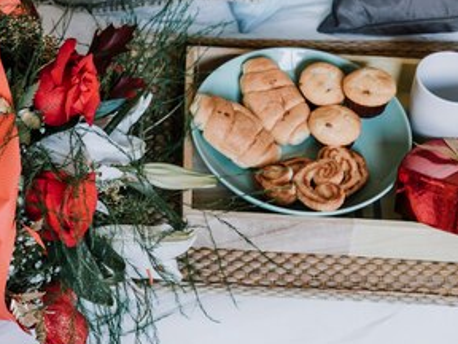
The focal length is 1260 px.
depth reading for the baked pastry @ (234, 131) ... 147 cm
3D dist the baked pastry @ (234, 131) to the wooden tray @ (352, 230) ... 18 cm
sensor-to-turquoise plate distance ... 154 cm
